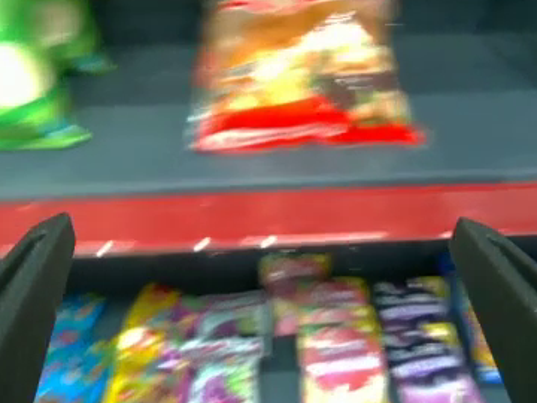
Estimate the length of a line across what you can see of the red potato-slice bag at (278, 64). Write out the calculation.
True size ≈ 15.9 cm
Edge pixels: (199, 64), (394, 64)
Apparent size = 394 − 199 = 195 px
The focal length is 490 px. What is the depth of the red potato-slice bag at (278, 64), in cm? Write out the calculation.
Distance from the camera = focal length × true size ÷ apparent size = 490 × 15.9 ÷ 195 = 40.0 cm
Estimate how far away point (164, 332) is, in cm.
74.0
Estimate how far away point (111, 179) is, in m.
0.365
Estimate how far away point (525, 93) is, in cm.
46.7
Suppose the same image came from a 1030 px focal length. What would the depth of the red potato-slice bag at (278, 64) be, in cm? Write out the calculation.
Distance from the camera = focal length × true size ÷ apparent size = 1030 × 15.9 ÷ 195 = 84.0 cm
